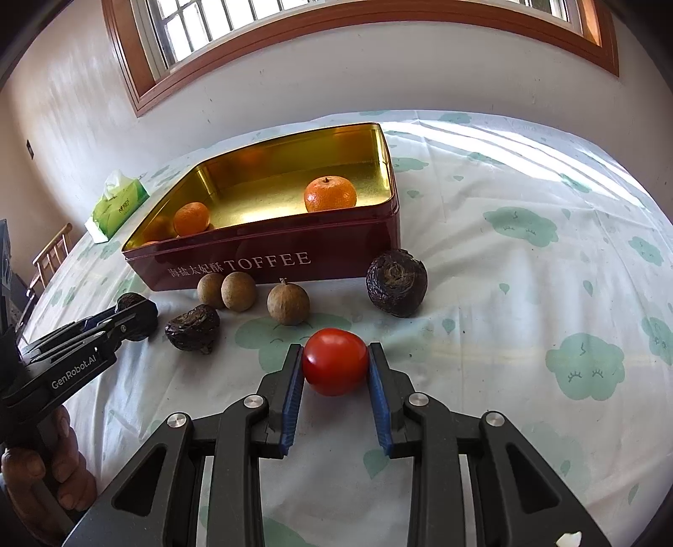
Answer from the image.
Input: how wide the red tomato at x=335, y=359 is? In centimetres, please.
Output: 2.8 centimetres
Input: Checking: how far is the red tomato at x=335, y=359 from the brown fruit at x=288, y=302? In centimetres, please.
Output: 4.7 centimetres
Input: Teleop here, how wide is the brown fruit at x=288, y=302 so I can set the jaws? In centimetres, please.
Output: 2.5 centimetres
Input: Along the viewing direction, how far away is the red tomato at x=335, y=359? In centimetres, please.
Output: 10.4 centimetres
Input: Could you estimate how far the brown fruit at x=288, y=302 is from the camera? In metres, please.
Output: 0.138 metres
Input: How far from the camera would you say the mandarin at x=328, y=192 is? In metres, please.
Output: 0.188 metres
